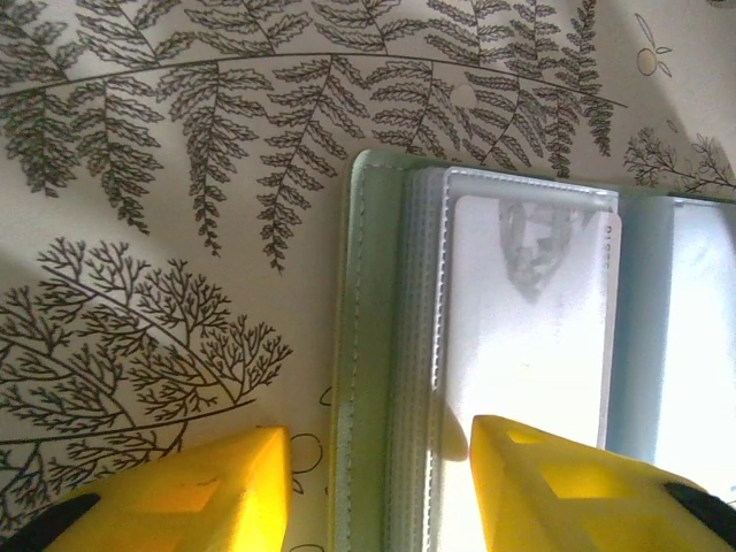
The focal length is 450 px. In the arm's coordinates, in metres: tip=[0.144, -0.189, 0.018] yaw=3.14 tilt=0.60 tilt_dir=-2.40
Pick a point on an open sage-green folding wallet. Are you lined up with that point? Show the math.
Open sage-green folding wallet: pixel (368, 345)
Where the gripper would land if lowered straight down: (369, 431)
Error right in the image ≈ 0.001 m
Error up in the image ≈ 0.019 m
Image right, in the arm's axes = (cos(yaw), sin(yaw)) = (cos(3.14), sin(3.14)) = (-1.000, 0.002)
Image up, in the arm's axes = (-sin(yaw), cos(yaw)) = (-0.002, -1.000)
Move = error right · image right + error up · image up = 0.001 · (-1.000, 0.002) + 0.019 · (-0.002, -1.000) = (-0.001, -0.019) m
Goal = tip + move = (0.144, -0.189) + (-0.001, -0.019) = (0.143, -0.208) m
Length of the move = √((-0.001)² + (-0.019)²) = 0.019 m
Lined up (within 0.02 m)? 0.019 < 0.02, so yes
